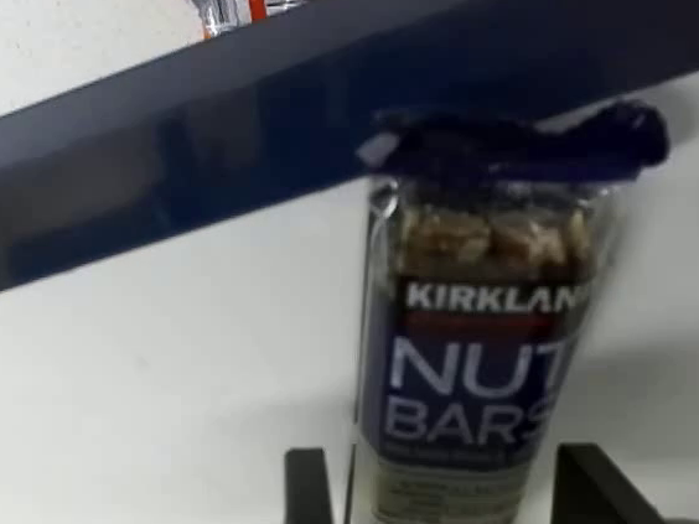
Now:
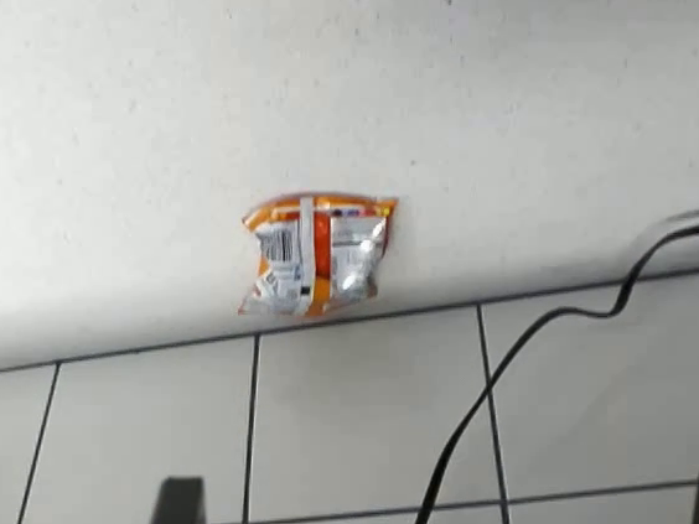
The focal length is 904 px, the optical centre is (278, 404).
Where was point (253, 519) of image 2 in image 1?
hidden
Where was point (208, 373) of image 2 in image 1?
hidden
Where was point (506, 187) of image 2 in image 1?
out of view
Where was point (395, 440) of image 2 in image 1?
hidden
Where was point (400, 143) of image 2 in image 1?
out of view
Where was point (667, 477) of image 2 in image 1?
hidden
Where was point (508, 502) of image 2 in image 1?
hidden
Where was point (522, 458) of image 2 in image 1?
hidden
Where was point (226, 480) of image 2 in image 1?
hidden
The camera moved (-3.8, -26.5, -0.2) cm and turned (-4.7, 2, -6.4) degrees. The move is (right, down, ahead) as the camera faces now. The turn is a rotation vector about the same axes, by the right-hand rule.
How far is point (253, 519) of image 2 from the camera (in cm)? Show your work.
Match in image 1: hidden, so can't triangulate
Depth by eye: about 72.2 cm
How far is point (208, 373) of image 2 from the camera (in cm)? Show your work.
Match in image 1: hidden, so can't triangulate
Depth by eye: about 83.2 cm
